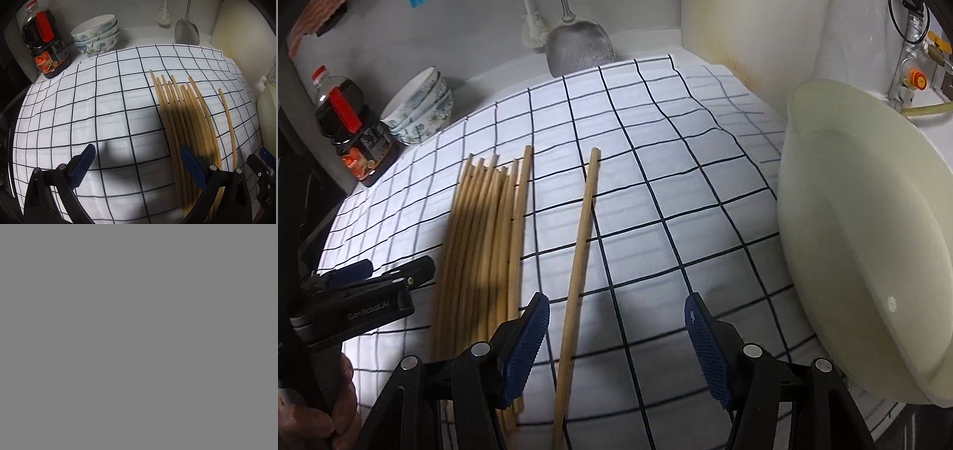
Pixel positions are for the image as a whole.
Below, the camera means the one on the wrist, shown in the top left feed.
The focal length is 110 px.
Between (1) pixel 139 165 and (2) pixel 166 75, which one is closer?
(1) pixel 139 165

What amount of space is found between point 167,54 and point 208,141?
203 millimetres

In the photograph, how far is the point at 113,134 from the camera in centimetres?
14.3

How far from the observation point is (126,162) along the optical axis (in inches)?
4.95

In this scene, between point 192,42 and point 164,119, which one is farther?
point 192,42

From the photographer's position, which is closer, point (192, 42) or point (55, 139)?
point (55, 139)

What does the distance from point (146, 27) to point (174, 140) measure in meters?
0.34

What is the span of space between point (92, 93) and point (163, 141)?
0.14 metres

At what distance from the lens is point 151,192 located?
0.11 m

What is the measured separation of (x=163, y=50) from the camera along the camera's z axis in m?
0.21

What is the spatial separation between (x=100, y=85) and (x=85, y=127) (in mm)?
83

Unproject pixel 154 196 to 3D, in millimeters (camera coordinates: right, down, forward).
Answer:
(21, 104, 103)

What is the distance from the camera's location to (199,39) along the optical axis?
227 millimetres

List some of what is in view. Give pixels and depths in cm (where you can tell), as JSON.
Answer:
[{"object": "soy sauce bottle", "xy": [46, 39]}, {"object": "lone chopstick", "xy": [228, 119], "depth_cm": 14.7}, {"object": "brush", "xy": [163, 15]}, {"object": "white checked cloth", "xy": [86, 106], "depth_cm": 16.4}, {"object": "metal spatula", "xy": [186, 31], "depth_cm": 20.4}]

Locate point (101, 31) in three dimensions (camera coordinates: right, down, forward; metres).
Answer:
(-0.075, -0.172, 0.158)

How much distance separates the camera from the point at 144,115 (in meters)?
0.16

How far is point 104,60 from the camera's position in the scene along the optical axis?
0.20 m

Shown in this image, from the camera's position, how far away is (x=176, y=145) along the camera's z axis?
134 millimetres
